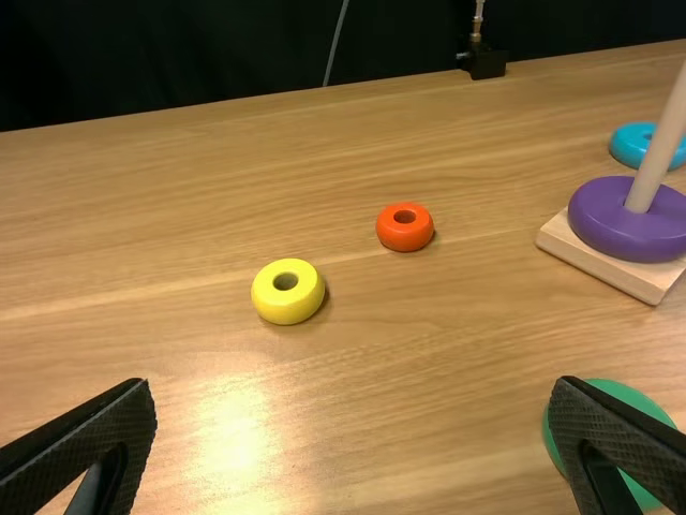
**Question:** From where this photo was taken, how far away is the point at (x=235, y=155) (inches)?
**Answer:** About 17.8 in.

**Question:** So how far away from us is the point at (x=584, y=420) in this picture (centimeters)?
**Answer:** About 7.0 cm.

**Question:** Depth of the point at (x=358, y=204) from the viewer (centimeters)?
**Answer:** About 36.8 cm.

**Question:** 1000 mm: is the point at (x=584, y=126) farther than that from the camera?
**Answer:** Nope.

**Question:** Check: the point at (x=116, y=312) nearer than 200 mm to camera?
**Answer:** Nope.

